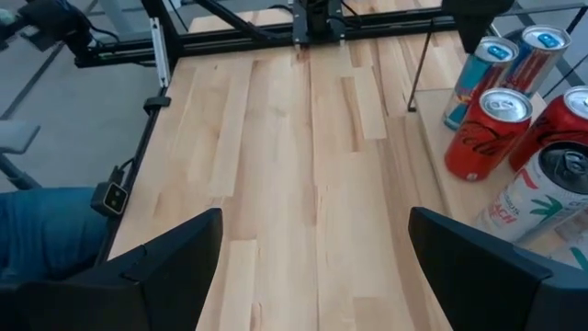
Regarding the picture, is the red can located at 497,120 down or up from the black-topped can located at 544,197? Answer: Up.
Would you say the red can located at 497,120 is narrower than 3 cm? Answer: No.
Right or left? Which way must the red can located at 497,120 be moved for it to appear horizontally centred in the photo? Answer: Left.
